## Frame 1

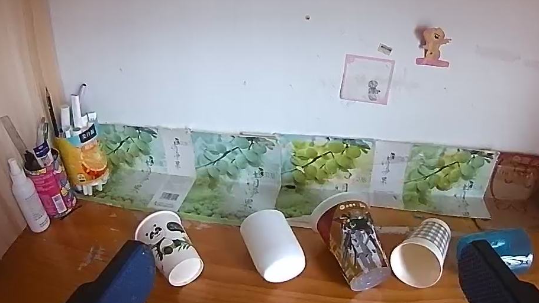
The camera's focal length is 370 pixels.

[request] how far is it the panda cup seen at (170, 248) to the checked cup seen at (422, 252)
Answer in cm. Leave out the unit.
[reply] 32.2
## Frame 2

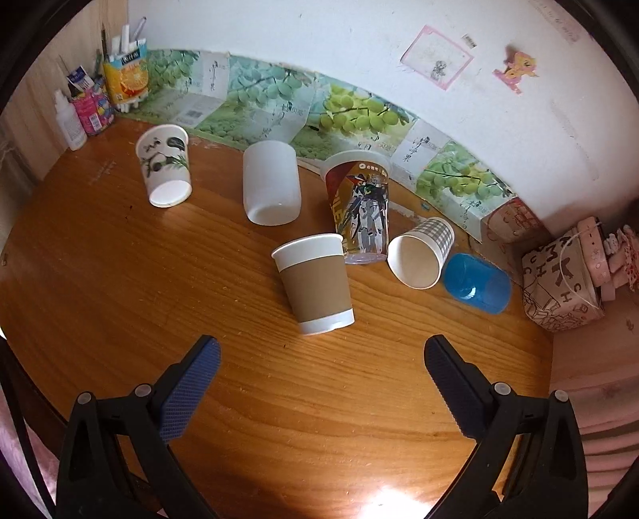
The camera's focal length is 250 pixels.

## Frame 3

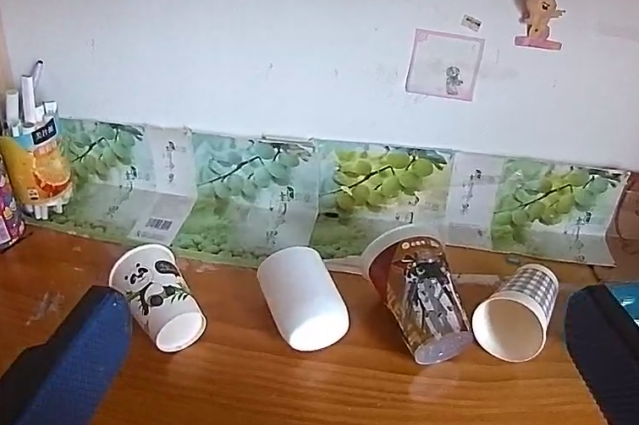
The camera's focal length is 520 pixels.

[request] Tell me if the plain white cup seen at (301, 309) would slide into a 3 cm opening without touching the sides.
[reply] No
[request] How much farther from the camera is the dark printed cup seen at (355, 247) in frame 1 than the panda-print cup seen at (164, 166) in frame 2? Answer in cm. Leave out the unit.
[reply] 22.0
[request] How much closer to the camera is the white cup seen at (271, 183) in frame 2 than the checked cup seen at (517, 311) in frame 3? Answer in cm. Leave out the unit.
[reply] 19.5
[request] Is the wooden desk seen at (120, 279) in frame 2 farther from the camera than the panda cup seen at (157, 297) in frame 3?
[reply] No
